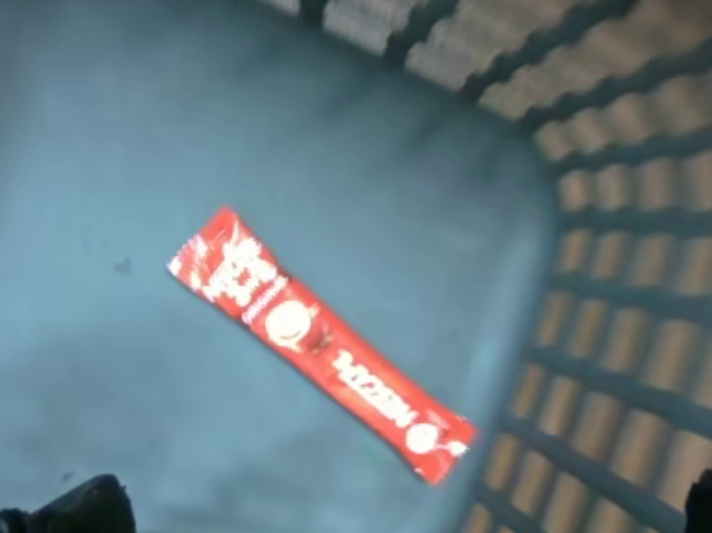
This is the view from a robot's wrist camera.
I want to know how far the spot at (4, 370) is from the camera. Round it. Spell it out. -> Twenty-four centimetres.
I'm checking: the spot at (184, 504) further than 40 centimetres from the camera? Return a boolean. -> False
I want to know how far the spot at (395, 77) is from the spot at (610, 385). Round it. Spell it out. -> Sixteen centimetres.
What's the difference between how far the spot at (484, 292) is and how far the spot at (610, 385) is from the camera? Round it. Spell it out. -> Five centimetres.
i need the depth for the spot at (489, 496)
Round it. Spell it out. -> Twenty-seven centimetres.
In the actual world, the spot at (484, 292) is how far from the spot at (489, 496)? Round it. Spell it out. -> Ten centimetres.
